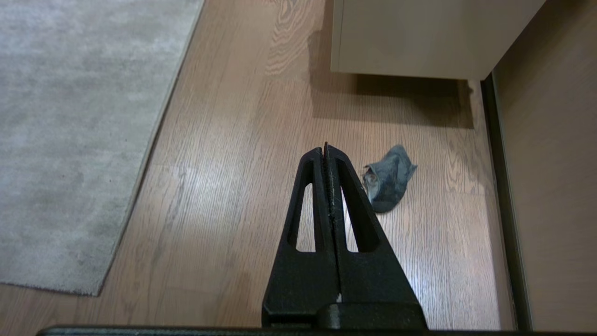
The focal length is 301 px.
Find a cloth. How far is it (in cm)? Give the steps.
Location: (387, 182)
Endpoints: (377, 162), (402, 197)
Size in pixels = √((402 − 377)² + (197 − 162)²) = 43 px
Real size ≈ 10.1 cm
Depth = focal length × real size ÷ size in pixels = 301 × 10.1 ÷ 43 = 70.7 cm
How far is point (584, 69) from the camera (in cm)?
50.4
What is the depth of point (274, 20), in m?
1.01
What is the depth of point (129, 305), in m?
0.68
